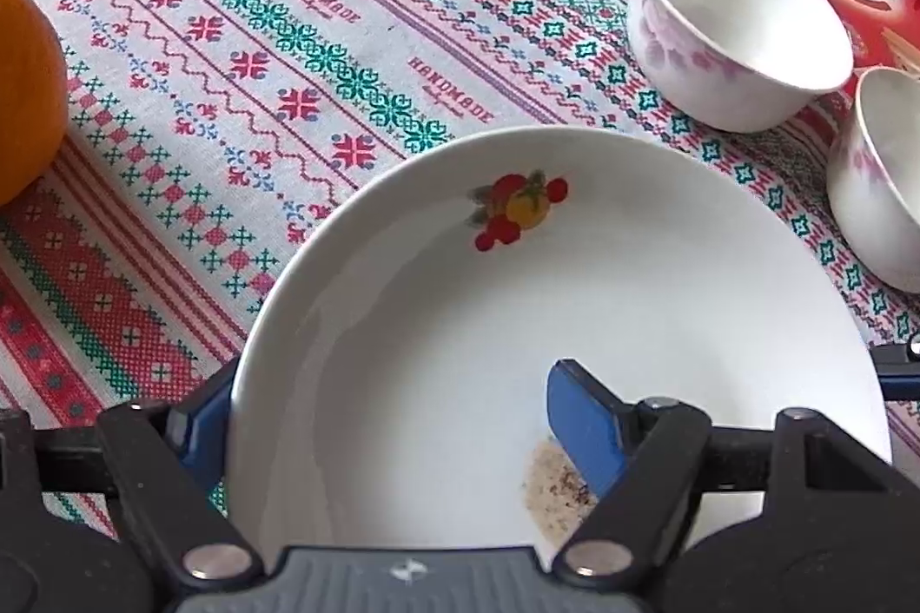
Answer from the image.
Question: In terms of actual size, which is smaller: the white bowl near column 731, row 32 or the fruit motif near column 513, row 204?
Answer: fruit motif

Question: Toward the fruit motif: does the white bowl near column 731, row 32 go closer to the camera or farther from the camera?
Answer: closer

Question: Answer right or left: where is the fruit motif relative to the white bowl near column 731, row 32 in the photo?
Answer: left

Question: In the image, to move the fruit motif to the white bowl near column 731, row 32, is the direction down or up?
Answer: up

